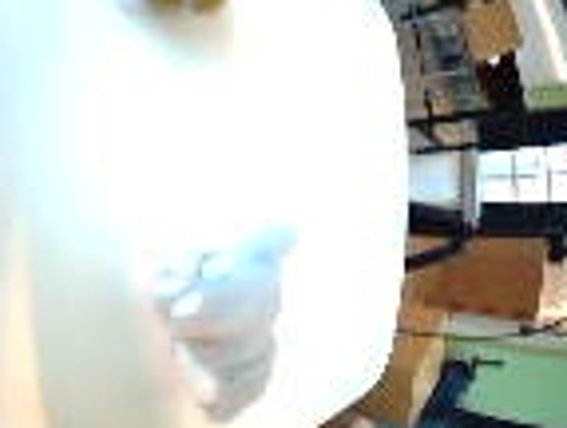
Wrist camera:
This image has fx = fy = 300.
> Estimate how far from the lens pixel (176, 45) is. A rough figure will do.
About 204 mm
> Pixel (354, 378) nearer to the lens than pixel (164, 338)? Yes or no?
No
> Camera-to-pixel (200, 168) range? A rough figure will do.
About 221 mm
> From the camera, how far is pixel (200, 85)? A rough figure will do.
About 221 mm
